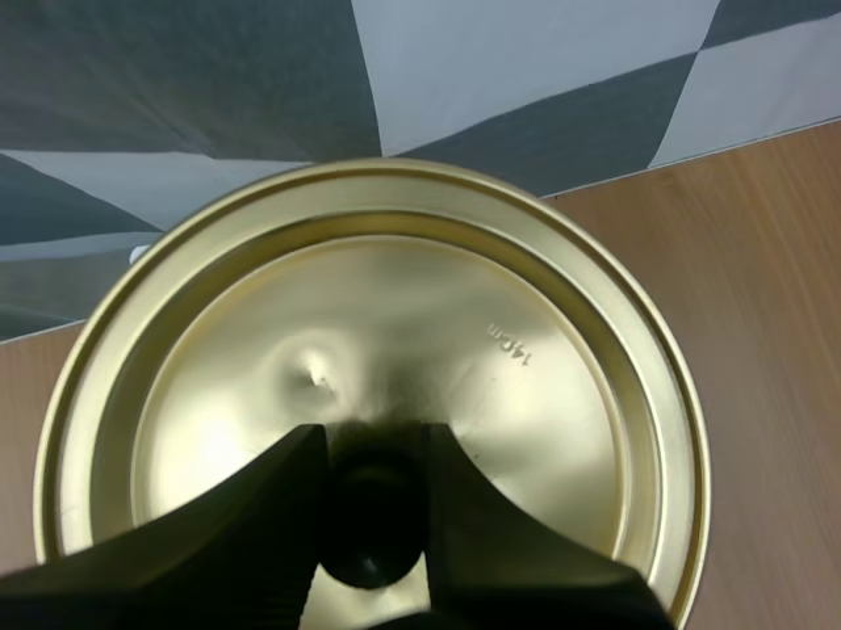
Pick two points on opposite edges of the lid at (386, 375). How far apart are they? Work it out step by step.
Actual span ≈ 16.9 cm
Edges: (77, 344), (698, 408)
Span in the image = √((698 - 77)² + (408 - 344)²) = 624 px
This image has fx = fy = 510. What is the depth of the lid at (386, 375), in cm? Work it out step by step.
Depth = focal length × actual span / span in the image = 510 × 16.9 / 624 = 13.8 cm
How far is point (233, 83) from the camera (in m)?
0.178
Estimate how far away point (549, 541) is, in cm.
6.8
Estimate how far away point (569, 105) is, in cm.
24.0
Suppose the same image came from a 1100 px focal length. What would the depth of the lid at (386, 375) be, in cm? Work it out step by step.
Depth = focal length × actual span / span in the image = 1100 × 16.9 / 624 = 29.8 cm
